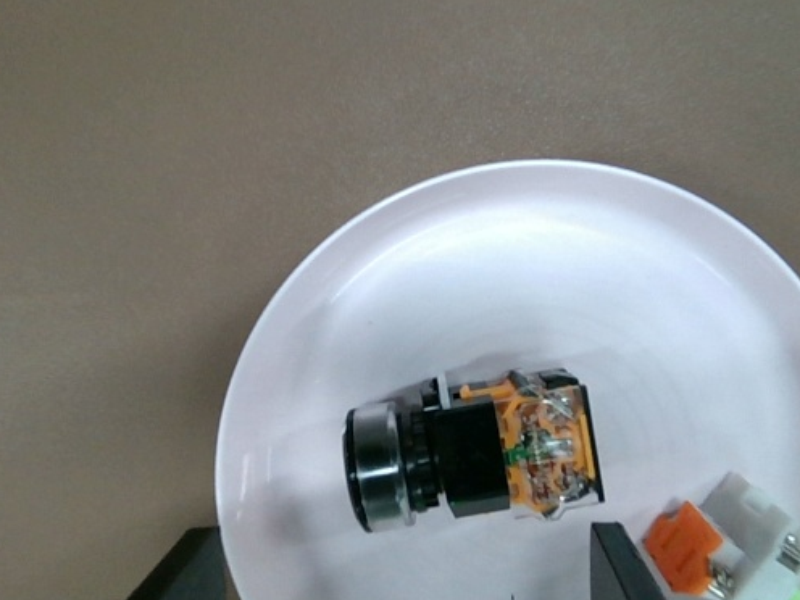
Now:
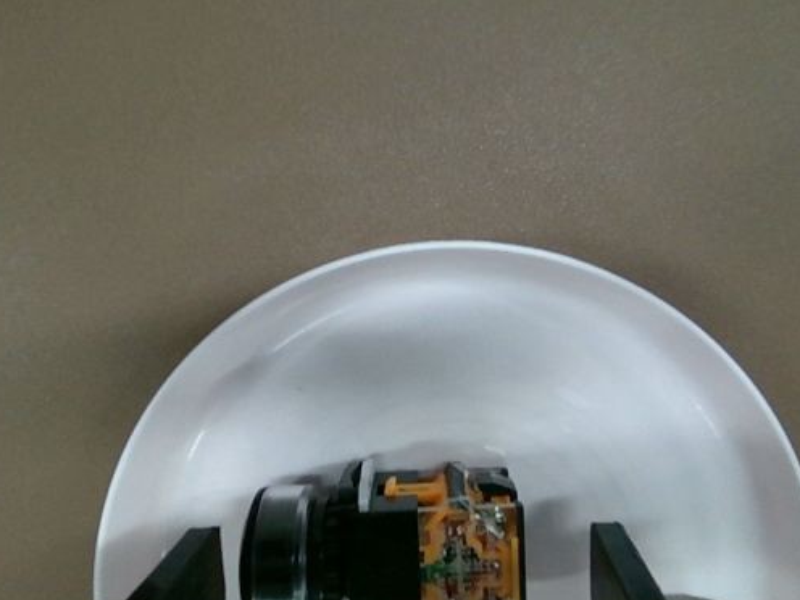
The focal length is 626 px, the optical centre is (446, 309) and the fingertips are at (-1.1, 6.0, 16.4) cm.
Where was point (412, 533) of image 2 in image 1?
[492, 423]
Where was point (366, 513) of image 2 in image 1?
[449, 410]
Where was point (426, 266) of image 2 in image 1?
[467, 194]
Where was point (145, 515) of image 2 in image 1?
[253, 453]
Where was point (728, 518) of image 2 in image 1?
[770, 389]
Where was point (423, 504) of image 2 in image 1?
[497, 398]
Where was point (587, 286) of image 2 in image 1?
[616, 192]
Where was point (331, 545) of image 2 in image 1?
[421, 446]
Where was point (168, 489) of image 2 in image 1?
[267, 430]
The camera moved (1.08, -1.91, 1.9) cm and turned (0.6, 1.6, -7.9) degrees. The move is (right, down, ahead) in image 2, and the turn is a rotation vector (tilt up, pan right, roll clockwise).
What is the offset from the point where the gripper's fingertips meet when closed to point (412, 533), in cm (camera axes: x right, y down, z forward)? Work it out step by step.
Same point in image 1: (492, 423)
Lens distortion: small
Without the rotation = (492, 423) rotated by (-0.6, -1.6, 7.9) degrees = (458, 434)
Disparity in y = 434 − 533 = -99 px
Pixels from centre = 434 − 309 = 125 px
Depth = (focal length × move down − pixels from centre × move ahead) / disparity = (626 × (-1.91) − 125 × 1.9) / (-99) = (-1195.66 − 237.5) / (-99) = -1433.16 / (-99) = 14.5 cm
Right of the camera = (x − centre x) × depth / focal length = (412 − 446) × 14.5 / 626 = -0.8 cm
Down from the camera = (y − centre y) × depth / focal length = (533 − 309) × 14.5 / 626 = 5.2 cm
Offset = (right, down, depth) − fingertips = (-0.8, 5.2, 14.5) − (-1.1, 6.0, 16.4) = (0.3, -0.8, -1.9) cm
Between the fingers? yes
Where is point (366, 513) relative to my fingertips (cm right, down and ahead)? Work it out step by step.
Same point in image 1: (449, 410)
Lens distortion: small
Without the rotation = (449, 410) rotated by (-0.6, -1.6, 7.9) degrees = (417, 415)
Disparity in y = 415 − 513 = -98 px
Pixels from centre = 415 − 309 = 106 px
Depth = (focal length × move down − pixels from centre × move ahead) / disparity = (626 × (-1.91) − 106 × 1.9) / (-98) = (-1195.66 − 201.4) / (-98) = -1397.06 / (-98) = 14.3 cm
Right of the camera = (x − centre x) × depth / focal length = (366 − 446) × 14.3 / 626 = -1.8 cm
Down from the camera = (y − centre y) × depth / focal length = (513 − 309) × 14.3 / 626 = 4.7 cm
Offset = (right, down, depth) − fingertips = (-1.8, 4.7, 14.3) − (-1.1, 6.0, 16.4) = (-0.7, -1.3, -2.1) cm
Between the fingers? maybe
